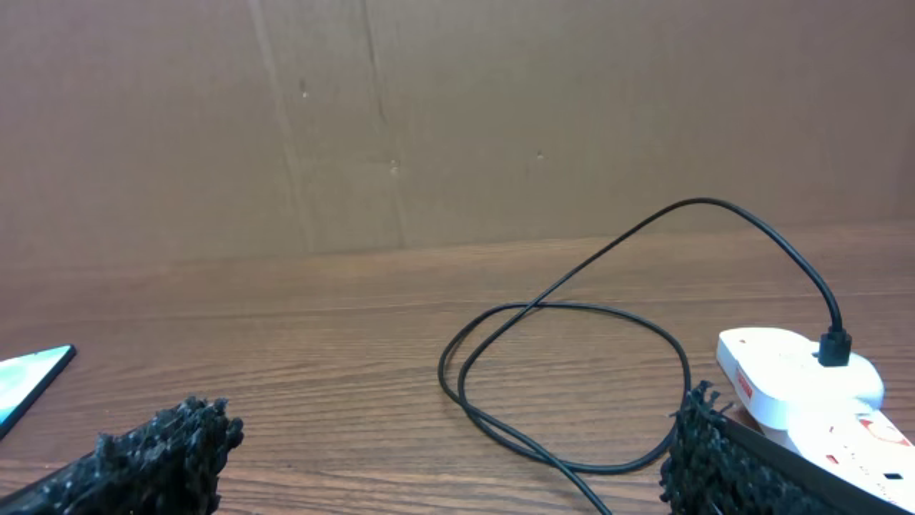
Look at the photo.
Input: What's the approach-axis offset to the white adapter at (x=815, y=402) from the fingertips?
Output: Around 13.4 cm.
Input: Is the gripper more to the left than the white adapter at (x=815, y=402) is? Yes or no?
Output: Yes.
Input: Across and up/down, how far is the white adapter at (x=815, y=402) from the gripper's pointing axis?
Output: 20.7 cm to the right; 11.5 cm down.
